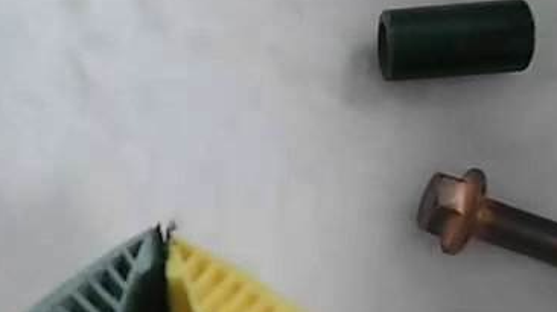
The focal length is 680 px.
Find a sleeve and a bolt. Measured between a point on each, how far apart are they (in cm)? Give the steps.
Sleeve: pixel (455, 40), depth ≈ 17.4 cm
Bolt: pixel (547, 241), depth ≈ 16.7 cm
Difference in the image plane ≈ 5.3 cm
Depth difference = 17.4 - 16.7 = 0.7 cm
Distance = √(difference in the image plane² + depth difference²) = √(5.3² + 0.7²) = 5.3 cm
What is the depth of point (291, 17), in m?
0.205
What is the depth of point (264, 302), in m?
0.119
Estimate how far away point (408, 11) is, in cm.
18.6
